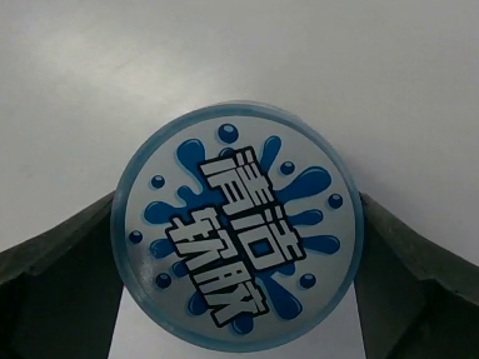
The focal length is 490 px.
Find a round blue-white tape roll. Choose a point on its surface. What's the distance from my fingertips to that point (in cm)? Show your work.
Where the fingertips would meet: pixel (239, 204), depth ~ 14.9 cm
Round blue-white tape roll: pixel (238, 225), depth ~ 12.1 cm
Forward = object depth - fingertip depth = 12.1 - 14.9 = -2.8 cm
Right of the fingertips ~ 0.1 cm
Down from the fingertips ~ 0.2 cm
Distance = sqrt(forward**2 + right**2 + down**2) = sqrt((-2.8)**2 + 0.1**2 + 0.2**2) = 2.8 cm
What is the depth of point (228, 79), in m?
0.24
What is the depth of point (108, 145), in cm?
24.3
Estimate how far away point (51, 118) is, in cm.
24.3
